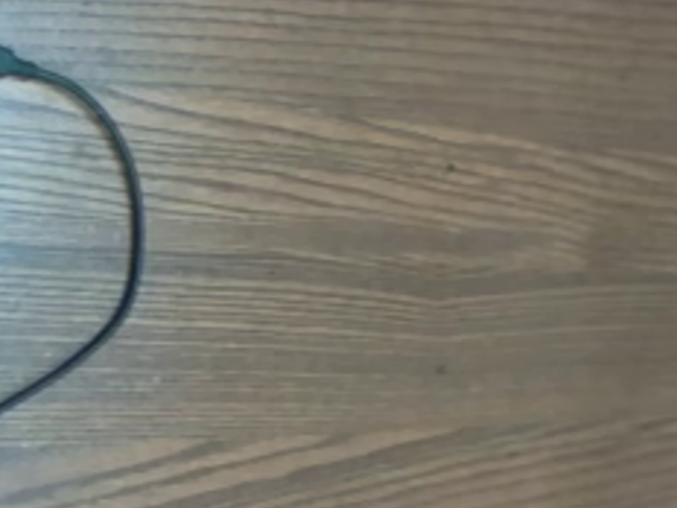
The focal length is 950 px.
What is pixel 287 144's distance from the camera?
47.6 centimetres

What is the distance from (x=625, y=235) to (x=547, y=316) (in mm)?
79

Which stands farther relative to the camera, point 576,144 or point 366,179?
point 576,144

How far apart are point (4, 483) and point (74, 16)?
0.208m

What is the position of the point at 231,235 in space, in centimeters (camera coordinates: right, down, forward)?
(-5.3, -0.9, 45.9)

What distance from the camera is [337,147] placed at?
49.3 centimetres

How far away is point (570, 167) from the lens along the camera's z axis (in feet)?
1.919

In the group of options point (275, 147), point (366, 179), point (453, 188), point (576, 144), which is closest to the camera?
point (275, 147)

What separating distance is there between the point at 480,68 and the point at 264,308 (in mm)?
185

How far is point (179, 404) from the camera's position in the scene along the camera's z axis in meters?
0.443

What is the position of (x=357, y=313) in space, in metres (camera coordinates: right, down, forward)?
(0.008, 0.032, 0.501)

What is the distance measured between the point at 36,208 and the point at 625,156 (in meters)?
0.368

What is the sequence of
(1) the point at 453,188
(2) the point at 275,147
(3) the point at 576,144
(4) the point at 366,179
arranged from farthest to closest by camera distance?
(3) the point at 576,144 > (1) the point at 453,188 > (4) the point at 366,179 > (2) the point at 275,147

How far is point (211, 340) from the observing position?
0.453m

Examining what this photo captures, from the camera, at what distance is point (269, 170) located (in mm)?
470

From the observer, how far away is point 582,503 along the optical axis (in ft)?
1.958

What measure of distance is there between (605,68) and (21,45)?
13.88 inches

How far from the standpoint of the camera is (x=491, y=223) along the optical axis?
55.1cm

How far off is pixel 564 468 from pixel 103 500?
11.56 inches

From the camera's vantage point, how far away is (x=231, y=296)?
1.507 feet

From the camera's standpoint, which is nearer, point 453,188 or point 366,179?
point 366,179

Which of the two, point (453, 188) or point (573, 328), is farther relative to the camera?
point (573, 328)

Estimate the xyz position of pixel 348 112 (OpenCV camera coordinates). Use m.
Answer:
(0.003, -0.071, 0.496)
